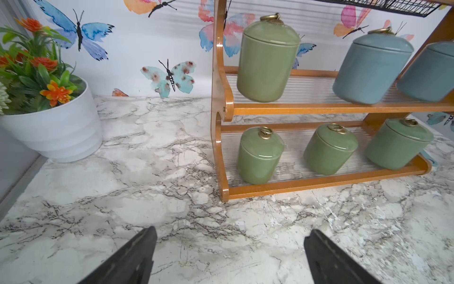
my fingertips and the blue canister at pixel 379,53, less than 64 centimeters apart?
Yes
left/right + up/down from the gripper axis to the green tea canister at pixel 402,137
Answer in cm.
right 34.5, down 4.3
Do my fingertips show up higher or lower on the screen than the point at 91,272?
Higher
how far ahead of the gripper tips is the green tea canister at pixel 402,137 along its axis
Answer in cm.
22.5
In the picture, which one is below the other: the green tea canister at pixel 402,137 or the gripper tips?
The gripper tips
